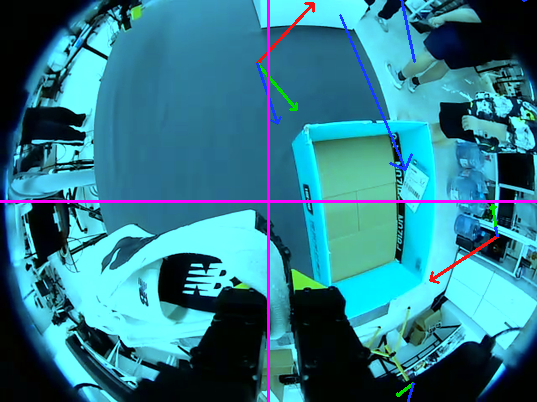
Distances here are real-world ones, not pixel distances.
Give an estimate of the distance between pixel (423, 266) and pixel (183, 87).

distance from pixel (423, 266) to pixel (183, 87) is roughly 79.2 cm

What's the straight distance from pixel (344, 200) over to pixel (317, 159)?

Between pixel (344, 200) and pixel (317, 159), the distance is 12.3 cm.

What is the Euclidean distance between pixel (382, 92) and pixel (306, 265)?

Pixel (382, 92) and pixel (306, 265) sit about 55.2 cm from each other.

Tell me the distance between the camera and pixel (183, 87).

Pixel (183, 87) appears at a camera distance of 33.7 cm.

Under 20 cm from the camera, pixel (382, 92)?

no

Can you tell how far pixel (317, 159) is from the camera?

Looking through the camera, pixel (317, 159) is about 39.8 cm away.

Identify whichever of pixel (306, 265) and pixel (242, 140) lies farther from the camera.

In this photo, of pixel (306, 265) and pixel (242, 140), the more distant one is pixel (306, 265).

